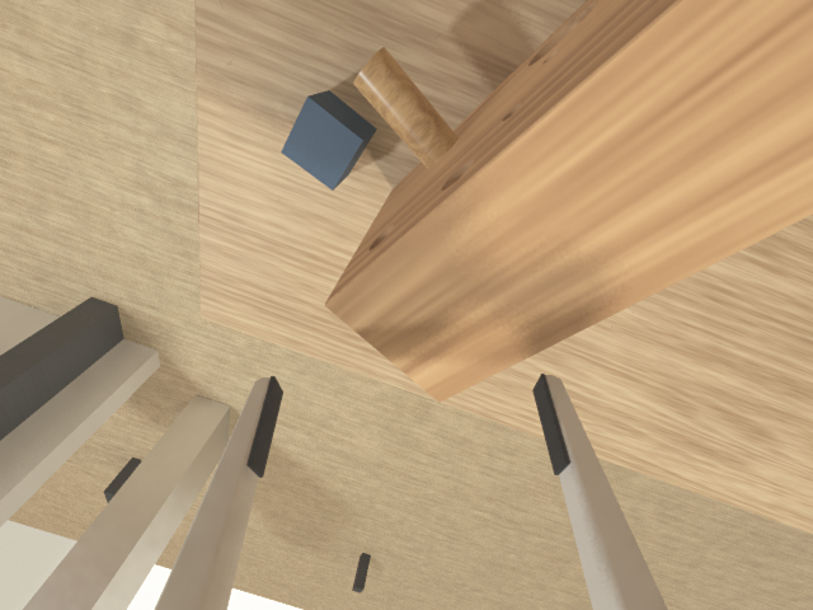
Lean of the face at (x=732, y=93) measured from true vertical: 90°
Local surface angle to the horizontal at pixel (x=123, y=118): 0°
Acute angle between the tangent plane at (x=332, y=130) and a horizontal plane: 0°
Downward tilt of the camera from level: 54°
